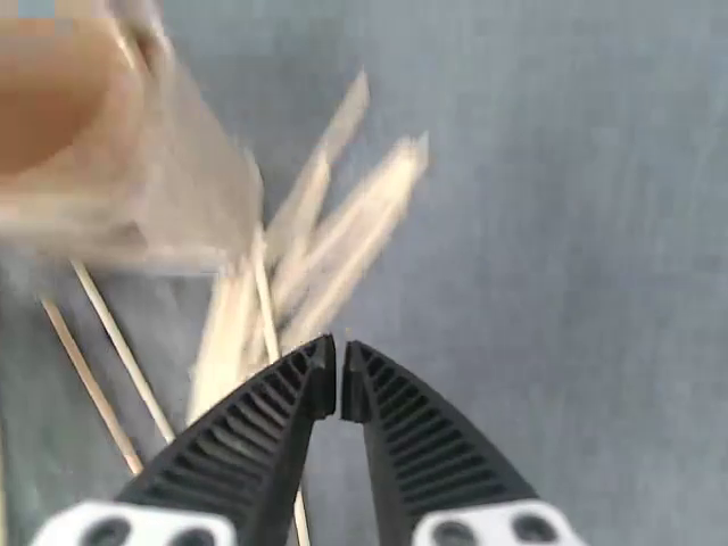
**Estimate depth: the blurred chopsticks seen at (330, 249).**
308 mm.

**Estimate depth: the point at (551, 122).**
320 mm.

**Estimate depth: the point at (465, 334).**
303 mm.

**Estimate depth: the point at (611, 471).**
294 mm.

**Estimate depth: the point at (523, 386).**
299 mm.

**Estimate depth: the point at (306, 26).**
332 mm.

